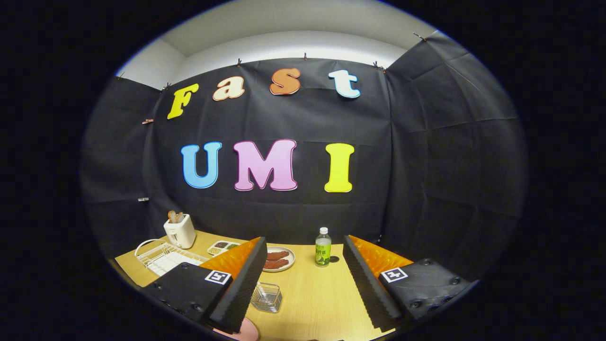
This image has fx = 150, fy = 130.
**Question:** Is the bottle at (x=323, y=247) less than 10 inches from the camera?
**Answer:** Nope

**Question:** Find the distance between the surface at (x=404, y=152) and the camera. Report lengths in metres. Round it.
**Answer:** 0.74 metres from the camera.

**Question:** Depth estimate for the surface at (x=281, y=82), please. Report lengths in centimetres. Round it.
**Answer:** It's roughly 75 centimetres from the lens.

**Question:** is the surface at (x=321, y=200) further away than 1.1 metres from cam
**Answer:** Nope

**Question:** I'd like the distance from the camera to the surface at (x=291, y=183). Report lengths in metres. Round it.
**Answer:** Estimated at 0.79 metres.

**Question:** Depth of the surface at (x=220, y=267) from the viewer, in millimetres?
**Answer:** Approximately 75 millimetres.

